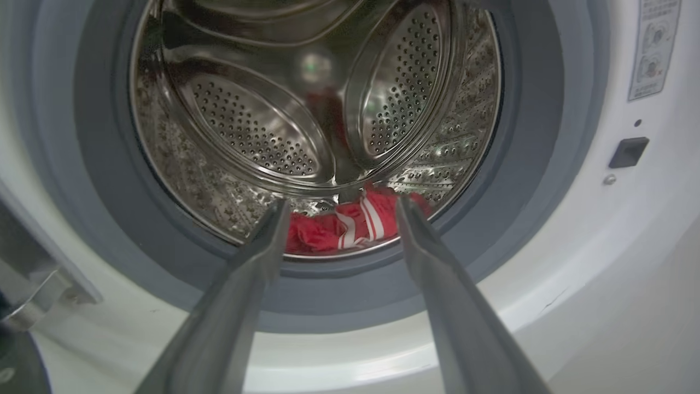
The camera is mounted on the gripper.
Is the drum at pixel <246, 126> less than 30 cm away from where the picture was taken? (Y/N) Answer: N
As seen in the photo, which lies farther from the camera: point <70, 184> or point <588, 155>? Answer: point <588, 155>
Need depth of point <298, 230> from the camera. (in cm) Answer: about 36.3 cm
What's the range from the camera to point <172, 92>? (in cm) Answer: about 47.3 cm
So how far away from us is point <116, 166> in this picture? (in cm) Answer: about 17.6 cm
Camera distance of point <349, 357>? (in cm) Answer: about 30.5 cm
